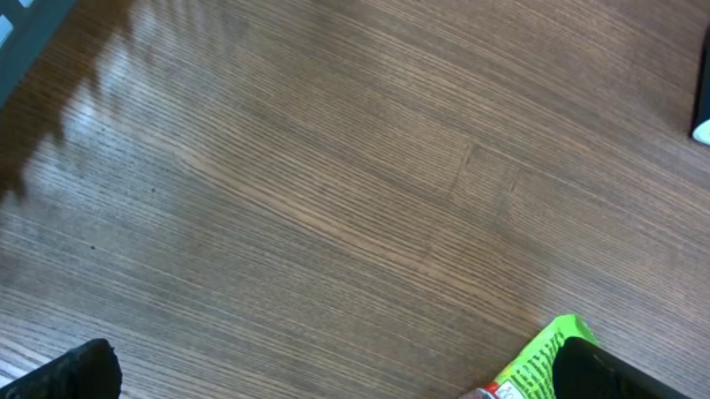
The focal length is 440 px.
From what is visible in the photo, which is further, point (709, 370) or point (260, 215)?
point (709, 370)

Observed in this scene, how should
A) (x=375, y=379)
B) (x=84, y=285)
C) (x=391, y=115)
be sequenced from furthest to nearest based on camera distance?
(x=391, y=115), (x=375, y=379), (x=84, y=285)

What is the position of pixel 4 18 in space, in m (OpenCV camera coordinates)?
(-0.158, -0.082, 0.192)

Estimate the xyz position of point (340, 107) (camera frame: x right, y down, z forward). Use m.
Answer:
(-0.010, -0.058, 0.278)

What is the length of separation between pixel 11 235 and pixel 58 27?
0.122 meters

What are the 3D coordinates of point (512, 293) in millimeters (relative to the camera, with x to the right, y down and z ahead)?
(102, 61, 284)

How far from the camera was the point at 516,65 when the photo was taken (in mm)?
311

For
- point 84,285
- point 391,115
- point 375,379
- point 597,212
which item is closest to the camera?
point 84,285

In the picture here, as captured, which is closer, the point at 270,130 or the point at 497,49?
the point at 270,130

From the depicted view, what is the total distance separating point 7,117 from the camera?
0.235m

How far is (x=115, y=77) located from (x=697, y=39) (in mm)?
422

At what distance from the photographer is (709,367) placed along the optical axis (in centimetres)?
30.8

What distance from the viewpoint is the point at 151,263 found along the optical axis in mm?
240

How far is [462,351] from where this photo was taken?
0.272 m

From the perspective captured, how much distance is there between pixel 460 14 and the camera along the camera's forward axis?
307 mm

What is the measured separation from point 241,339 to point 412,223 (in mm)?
124

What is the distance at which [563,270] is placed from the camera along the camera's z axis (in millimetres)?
295

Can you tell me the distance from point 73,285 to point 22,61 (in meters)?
0.123

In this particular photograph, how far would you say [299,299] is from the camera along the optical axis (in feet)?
0.837

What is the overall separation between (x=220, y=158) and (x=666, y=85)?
0.330 metres

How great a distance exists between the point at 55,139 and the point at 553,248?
1.026 feet

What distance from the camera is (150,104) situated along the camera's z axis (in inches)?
9.97

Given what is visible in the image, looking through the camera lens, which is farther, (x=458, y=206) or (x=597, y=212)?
(x=597, y=212)
